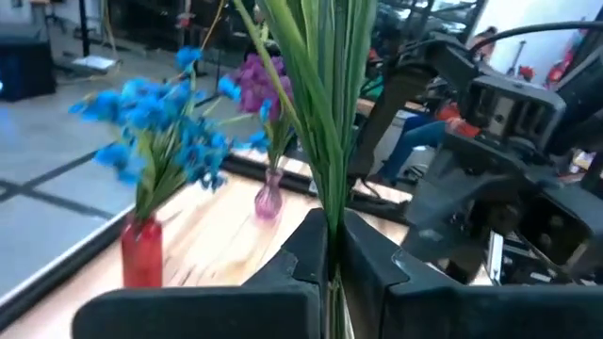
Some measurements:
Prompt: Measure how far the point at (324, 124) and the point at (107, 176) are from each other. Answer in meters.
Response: 2.3 m

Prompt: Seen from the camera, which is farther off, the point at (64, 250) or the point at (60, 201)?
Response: the point at (60, 201)

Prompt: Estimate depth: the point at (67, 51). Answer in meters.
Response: 3.7 m

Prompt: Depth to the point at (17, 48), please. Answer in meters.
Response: 2.5 m

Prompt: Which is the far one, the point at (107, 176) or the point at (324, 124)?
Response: the point at (107, 176)

